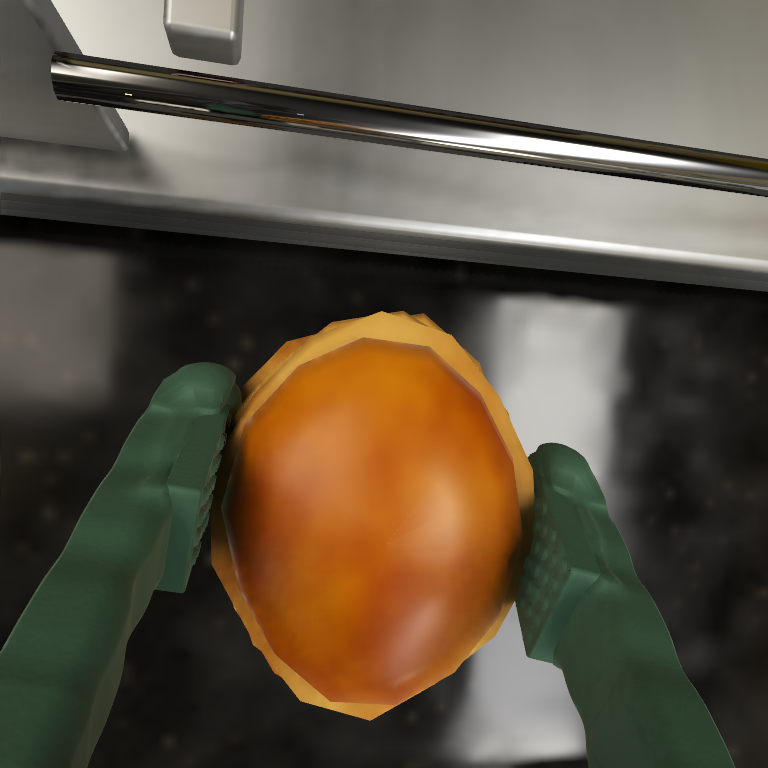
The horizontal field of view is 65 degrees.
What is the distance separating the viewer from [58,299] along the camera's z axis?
9.95 inches

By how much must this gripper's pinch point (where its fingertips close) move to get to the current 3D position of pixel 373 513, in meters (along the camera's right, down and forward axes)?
(0.000, 0.004, -0.033)

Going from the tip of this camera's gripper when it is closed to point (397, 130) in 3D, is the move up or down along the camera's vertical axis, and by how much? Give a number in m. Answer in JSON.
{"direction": "up", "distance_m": 0.078}

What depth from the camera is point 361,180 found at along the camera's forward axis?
21.5cm

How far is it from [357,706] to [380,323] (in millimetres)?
74

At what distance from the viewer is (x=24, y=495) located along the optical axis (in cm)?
25.3

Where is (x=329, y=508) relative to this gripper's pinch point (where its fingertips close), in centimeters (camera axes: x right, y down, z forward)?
(-0.7, 0.3, -3.3)

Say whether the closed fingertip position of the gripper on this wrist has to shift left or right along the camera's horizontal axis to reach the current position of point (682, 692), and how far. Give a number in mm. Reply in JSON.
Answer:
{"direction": "right", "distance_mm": 43}

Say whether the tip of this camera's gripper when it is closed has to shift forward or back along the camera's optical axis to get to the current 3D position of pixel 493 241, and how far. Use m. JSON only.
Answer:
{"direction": "forward", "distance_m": 0.094}

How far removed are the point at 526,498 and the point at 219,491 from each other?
6.0 centimetres

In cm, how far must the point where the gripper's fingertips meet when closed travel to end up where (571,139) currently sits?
9.4

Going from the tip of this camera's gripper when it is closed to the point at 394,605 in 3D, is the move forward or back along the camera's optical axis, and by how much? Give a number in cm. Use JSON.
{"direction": "back", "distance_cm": 3.2}

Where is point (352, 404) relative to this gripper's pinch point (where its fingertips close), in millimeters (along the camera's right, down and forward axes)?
(-4, -15, -30)

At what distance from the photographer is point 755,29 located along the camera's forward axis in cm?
24.4

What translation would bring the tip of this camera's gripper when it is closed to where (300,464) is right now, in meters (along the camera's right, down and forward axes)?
(-0.012, -0.004, -0.031)

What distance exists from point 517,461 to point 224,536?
5.9 cm

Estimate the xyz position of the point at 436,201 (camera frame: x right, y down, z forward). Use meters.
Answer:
(0.019, -0.067, 0.221)

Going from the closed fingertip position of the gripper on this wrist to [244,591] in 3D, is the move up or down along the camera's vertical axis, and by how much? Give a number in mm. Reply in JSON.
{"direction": "down", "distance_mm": 20}

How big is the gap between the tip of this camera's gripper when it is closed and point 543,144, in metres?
0.089

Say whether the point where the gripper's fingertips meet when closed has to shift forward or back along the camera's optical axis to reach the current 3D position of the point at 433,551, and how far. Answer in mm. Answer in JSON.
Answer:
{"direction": "back", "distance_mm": 31}
